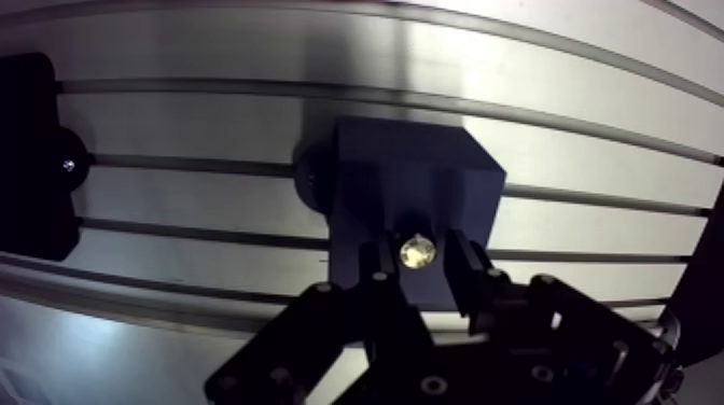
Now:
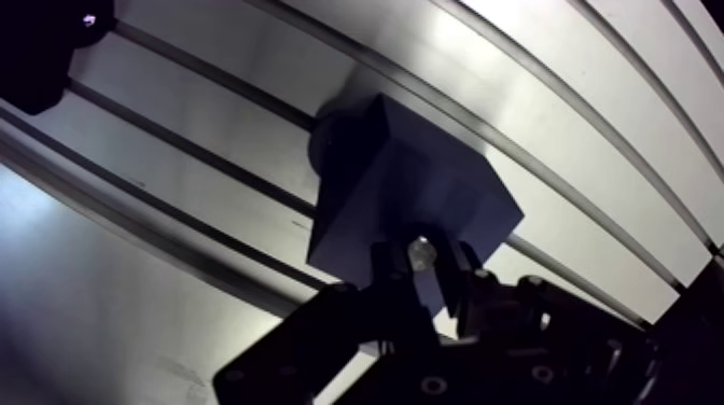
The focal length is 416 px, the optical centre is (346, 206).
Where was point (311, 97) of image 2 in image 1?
[282, 147]
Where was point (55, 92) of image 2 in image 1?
[72, 233]
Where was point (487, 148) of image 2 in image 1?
[464, 119]
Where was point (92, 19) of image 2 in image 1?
[71, 164]
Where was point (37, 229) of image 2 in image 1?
[111, 351]
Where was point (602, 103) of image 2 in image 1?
[556, 24]
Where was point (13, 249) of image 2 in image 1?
[99, 375]
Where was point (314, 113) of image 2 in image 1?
[290, 160]
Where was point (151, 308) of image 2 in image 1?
hidden
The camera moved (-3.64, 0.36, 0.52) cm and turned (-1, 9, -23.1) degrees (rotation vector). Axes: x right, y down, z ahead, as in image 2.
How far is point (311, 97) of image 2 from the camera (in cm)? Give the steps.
Match in image 1: (282, 147)
Lens distortion: small
Without the rotation = (282, 147) rotated by (1, -9, 23.1) degrees = (246, 103)
Disparity in x = 246 - 311 = -65 px
Pixels from centre = 246 - 346 = -100 px
Depth = (focal length * move right - pixels from centre * move ahead) / disparity = (416 * (-3.64) - (-100) * 0.52) / (-65) = (-1514.24 - (-52)) / (-65) = -1462.24 / (-65) = 22.5 cm
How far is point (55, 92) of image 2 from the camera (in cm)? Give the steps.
Match in image 1: (72, 233)
Lens distortion: too large to triangulate
Depth ≈ 21.5 cm
